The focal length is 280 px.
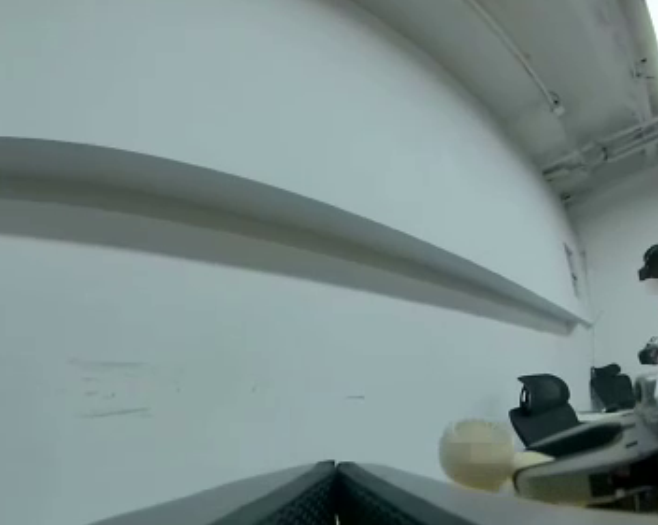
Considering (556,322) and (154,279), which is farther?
(556,322)

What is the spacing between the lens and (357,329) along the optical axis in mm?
829

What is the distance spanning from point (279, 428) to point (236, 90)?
0.889 meters

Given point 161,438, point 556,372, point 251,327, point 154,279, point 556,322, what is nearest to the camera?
point 161,438

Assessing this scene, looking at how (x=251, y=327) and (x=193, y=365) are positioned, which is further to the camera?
(x=251, y=327)

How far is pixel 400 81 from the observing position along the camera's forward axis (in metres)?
1.282

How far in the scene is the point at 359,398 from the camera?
2.481 ft

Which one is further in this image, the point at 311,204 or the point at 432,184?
the point at 432,184

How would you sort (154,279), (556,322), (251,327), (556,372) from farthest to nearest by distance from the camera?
(556,322) → (556,372) → (251,327) → (154,279)

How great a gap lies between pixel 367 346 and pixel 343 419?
0.764 ft

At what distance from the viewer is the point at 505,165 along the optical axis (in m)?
1.796

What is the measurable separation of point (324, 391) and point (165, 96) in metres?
0.845

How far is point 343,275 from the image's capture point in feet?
2.826

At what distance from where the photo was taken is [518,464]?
0.169 meters

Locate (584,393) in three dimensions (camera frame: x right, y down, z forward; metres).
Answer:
(2.620, 1.204, 2.053)

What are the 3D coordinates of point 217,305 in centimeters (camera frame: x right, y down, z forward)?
(-26.5, 9.6, 63.9)

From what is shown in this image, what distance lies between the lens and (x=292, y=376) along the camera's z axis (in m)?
0.675

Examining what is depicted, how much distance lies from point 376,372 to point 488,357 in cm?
72.3

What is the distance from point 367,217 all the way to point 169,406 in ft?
2.230

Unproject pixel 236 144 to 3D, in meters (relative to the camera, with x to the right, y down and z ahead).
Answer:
(-0.214, -0.281, 0.644)

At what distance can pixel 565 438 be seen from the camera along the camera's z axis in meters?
0.182

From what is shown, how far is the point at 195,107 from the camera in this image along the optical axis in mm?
622

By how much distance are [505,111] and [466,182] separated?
1.486 meters
